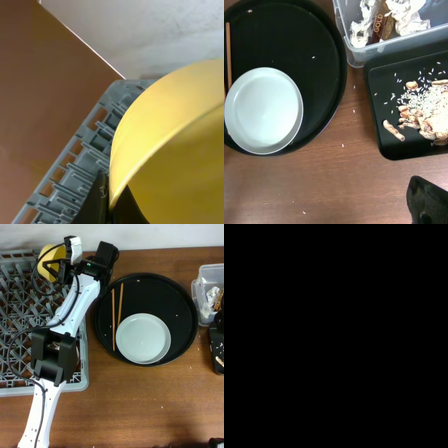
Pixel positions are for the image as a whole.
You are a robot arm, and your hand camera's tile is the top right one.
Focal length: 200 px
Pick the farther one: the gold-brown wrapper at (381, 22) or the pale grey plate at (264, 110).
The pale grey plate

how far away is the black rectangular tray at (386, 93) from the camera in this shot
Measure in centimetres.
39.6 cm

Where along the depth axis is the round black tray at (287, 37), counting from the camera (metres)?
0.451 m

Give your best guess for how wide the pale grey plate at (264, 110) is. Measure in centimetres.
17.6 cm

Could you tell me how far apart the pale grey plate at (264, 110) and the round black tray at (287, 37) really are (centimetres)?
17.1 cm

